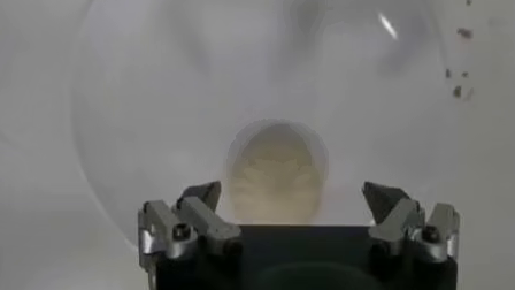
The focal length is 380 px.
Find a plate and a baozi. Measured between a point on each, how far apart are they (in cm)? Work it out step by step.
Plate: pixel (156, 37), depth ≈ 31.2 cm
Baozi: pixel (274, 169), depth ≈ 33.3 cm
Offset across the image ≈ 14.9 cm
Depth offset = 33.3 - 31.2 = 2.1 cm
Distance = √(offset across the image² + depth offset²) = √(14.9² + 2.1²) = 15.0 cm
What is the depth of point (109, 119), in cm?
31.2
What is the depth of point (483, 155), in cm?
36.0
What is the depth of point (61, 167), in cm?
31.5
